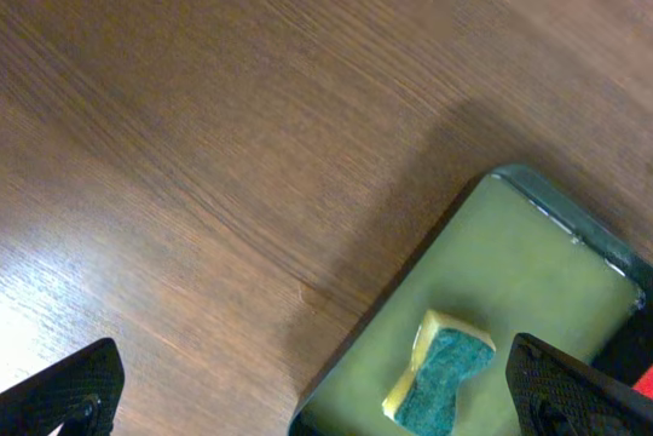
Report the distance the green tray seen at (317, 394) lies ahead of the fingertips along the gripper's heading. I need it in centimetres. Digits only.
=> 15.9
